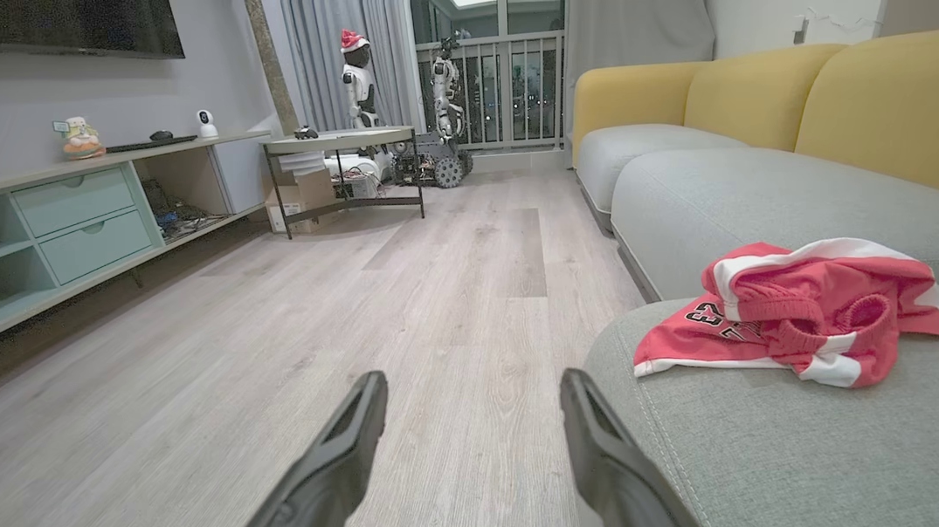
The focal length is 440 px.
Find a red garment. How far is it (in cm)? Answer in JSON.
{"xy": [806, 311], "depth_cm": 33.5}
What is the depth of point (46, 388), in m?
1.163
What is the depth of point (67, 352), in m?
1.349
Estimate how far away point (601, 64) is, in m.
3.161
